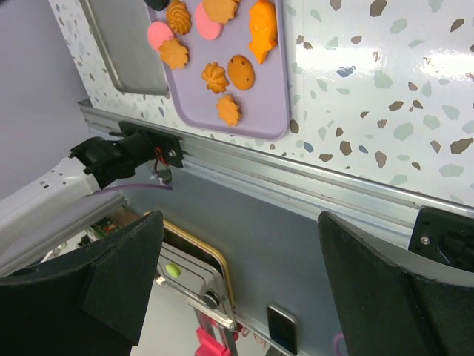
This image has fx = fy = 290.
Query: Would a gripper nudging the pink cookie at (x=160, y=33) straight to the image's closest side edge push it left or right?
Result: Left.
Query: Would a small leftward step of the gripper, as seen by the wrist camera, shrink its side-to-side gap to the pink cookie at (x=160, y=33)?
Result: Yes.
